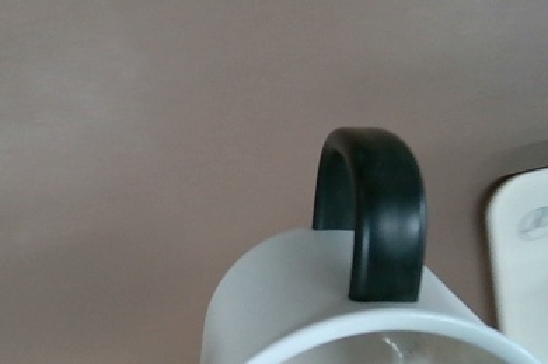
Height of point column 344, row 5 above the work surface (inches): 0.0
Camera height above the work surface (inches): 18.2
